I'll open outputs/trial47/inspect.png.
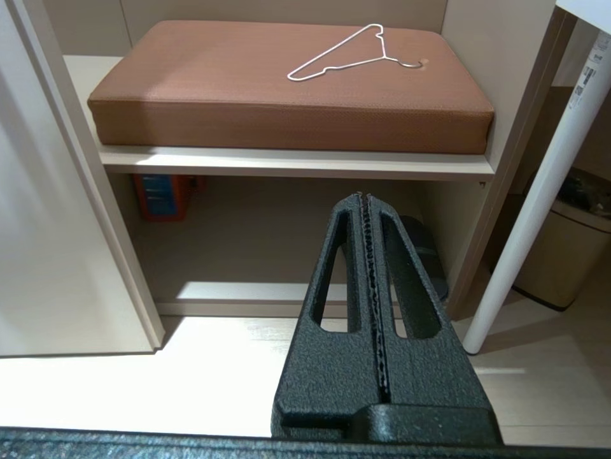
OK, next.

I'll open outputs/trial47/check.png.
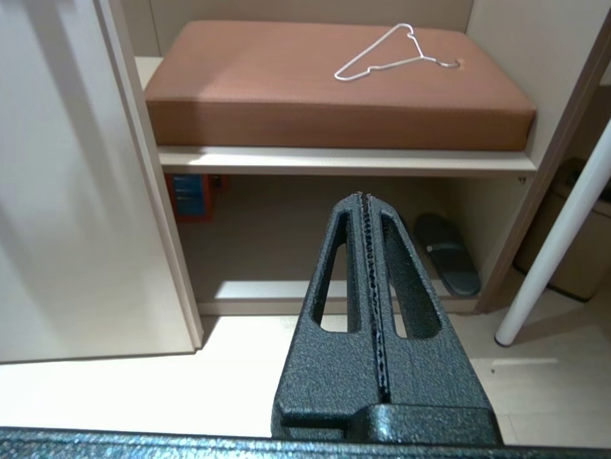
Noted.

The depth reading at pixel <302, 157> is 74 centimetres.
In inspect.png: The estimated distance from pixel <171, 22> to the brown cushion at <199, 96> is 41 centimetres.
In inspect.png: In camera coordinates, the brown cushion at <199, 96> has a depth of 70 centimetres.
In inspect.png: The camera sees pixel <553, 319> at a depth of 99 centimetres.
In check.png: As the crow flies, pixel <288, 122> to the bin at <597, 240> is 78 centimetres.
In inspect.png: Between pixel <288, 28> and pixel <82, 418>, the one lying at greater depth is pixel <288, 28>.
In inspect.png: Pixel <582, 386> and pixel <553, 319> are 17 centimetres apart.
